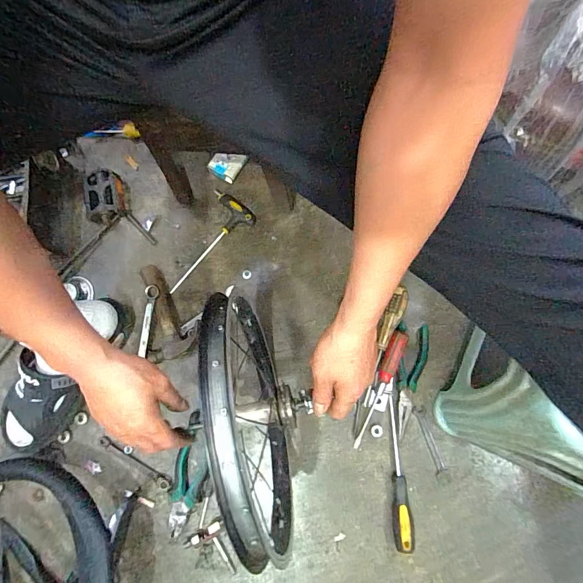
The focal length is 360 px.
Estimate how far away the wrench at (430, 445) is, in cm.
57.3
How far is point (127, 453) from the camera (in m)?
0.59
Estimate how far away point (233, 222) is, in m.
0.67
